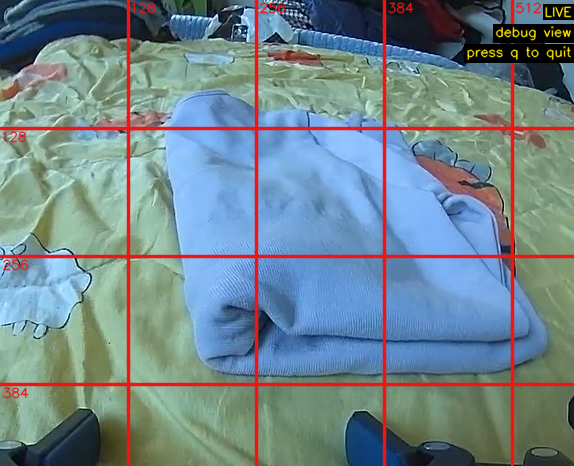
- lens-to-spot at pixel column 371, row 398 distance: 6.6 inches
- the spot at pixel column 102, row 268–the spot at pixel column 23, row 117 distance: 10.0 inches
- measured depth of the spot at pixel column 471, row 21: 68.7 inches
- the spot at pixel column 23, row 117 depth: 14.9 inches
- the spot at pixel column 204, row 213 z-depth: 8.2 inches
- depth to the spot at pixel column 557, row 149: 20.4 inches
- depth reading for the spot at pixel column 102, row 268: 8.2 inches
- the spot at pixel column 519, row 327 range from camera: 6.9 inches
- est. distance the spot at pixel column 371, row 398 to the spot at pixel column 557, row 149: 19.0 inches
